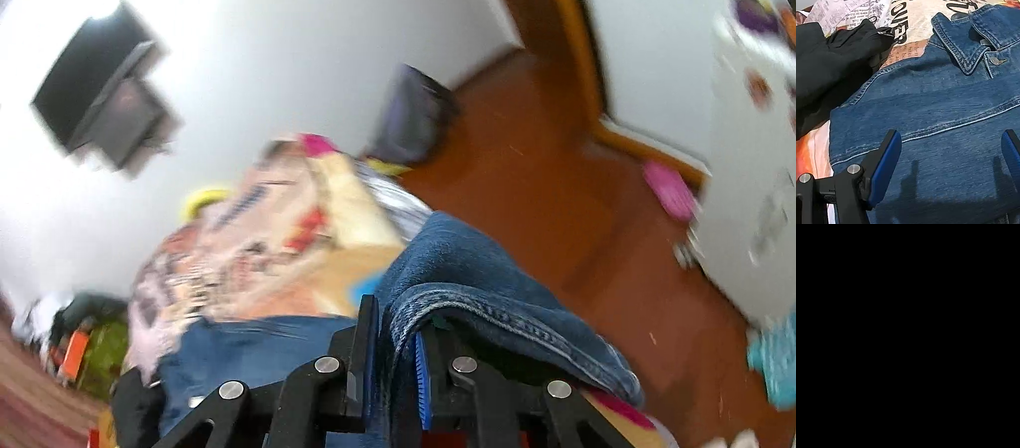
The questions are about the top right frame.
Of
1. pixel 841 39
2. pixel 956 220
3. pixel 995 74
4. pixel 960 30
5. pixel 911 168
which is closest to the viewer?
pixel 956 220

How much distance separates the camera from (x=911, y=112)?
0.728ft

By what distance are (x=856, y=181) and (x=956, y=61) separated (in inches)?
8.40

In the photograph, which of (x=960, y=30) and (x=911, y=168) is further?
(x=960, y=30)

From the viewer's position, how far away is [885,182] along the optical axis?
89mm

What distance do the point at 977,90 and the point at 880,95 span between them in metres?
0.134

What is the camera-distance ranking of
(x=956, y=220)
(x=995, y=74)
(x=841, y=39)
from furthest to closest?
(x=841, y=39), (x=995, y=74), (x=956, y=220)

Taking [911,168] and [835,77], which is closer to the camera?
[911,168]

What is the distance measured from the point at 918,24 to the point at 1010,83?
0.650ft

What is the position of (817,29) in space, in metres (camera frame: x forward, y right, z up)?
(0.376, -0.234, 0.187)

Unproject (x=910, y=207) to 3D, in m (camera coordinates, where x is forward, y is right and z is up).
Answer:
(0.152, -0.002, -0.088)

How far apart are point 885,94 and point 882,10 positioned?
0.829 ft

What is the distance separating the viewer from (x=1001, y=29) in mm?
225

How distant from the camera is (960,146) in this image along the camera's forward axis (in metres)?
0.173

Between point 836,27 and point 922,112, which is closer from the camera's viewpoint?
point 922,112

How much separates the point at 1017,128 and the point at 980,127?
3.8 cm

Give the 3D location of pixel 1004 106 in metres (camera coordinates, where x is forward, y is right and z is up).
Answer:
(0.175, 0.103, 0.004)

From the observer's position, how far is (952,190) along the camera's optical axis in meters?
0.151

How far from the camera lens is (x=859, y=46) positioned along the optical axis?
267mm

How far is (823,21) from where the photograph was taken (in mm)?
428

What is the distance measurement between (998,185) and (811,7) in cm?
98.1

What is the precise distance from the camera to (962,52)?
231 mm

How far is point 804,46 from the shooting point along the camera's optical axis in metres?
0.331
